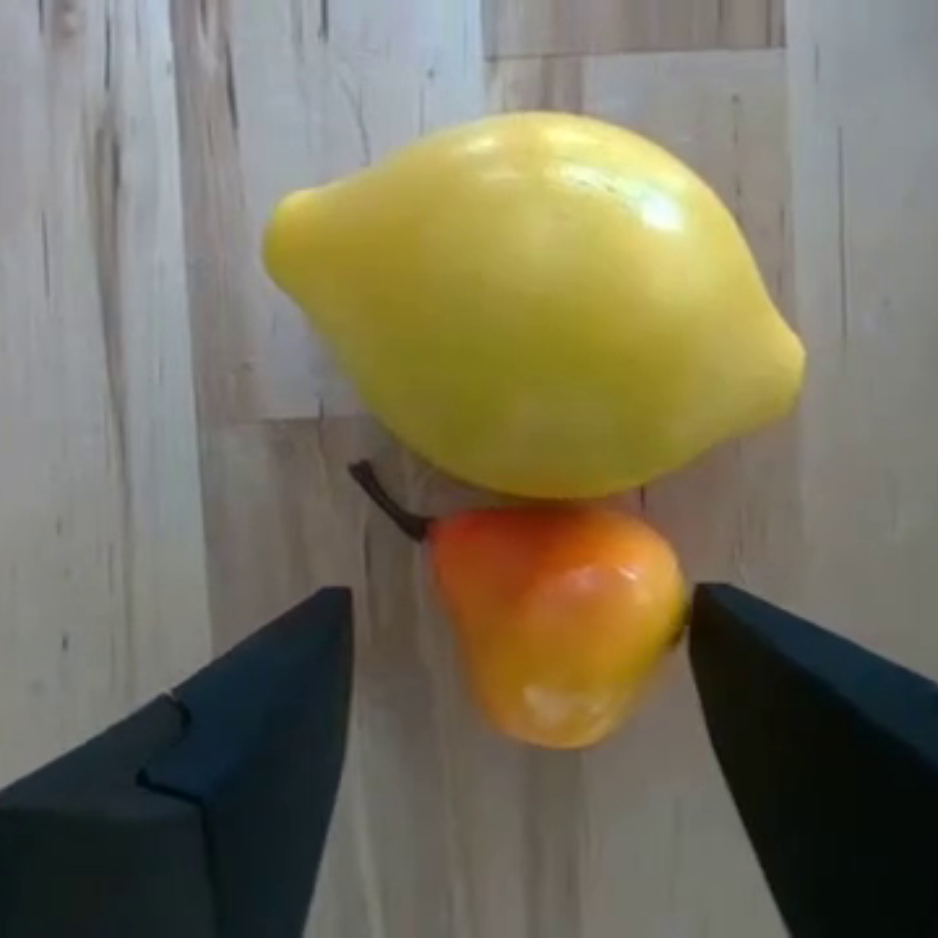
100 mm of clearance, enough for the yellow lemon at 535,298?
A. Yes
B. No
A

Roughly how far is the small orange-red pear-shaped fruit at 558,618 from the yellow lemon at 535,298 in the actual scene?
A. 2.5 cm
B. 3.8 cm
B

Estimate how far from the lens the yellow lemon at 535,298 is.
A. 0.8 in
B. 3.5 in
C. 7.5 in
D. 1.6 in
B

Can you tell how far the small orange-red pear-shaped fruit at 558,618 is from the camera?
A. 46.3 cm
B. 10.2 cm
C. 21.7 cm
B

